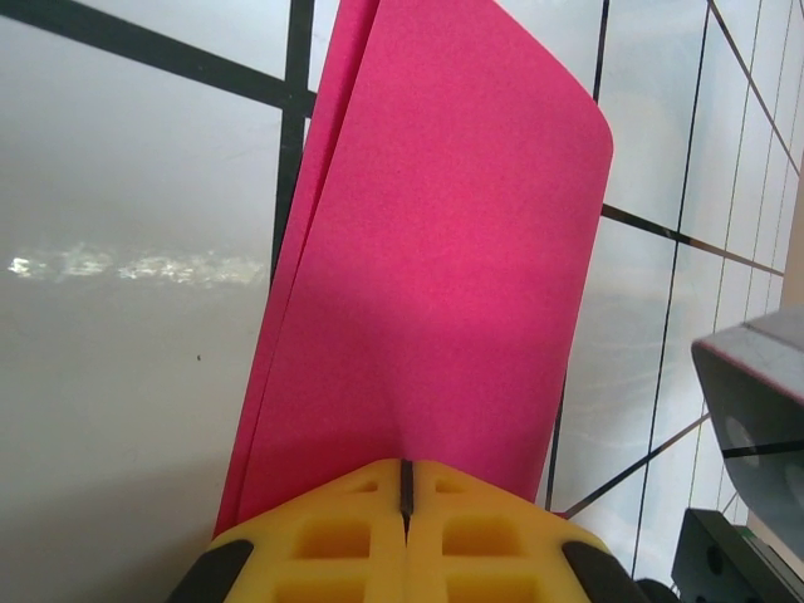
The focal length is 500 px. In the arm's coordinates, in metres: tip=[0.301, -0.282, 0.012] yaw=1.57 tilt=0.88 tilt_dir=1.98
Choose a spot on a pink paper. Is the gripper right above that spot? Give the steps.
Pink paper: pixel (425, 338)
Where the gripper would land: (390, 477)
Gap right in the picture ≈ 0.008 m
Gap up in the picture ≈ 0.027 m
Picture right, in the arm's axes = (cos(yaw), sin(yaw)) = (cos(1.57), sin(1.57)) = (0.001, 1.000)
Picture up, in the arm's axes = (-sin(yaw), cos(yaw)) = (-1.000, 0.001)
Move = gap right · picture right + gap up · picture up = 0.008 · (0.001, 1.000) + 0.027 · (-1.000, 0.001) = (-0.027, 0.008) m
Target = tip + move = (0.301, -0.282) + (-0.027, 0.008) = (0.274, -0.274) m
Distance to move = √((-0.027)² + 0.008²) = 0.028 m
Lined up (within 0.02 m)? 0.028 ≥ 0.02, so no
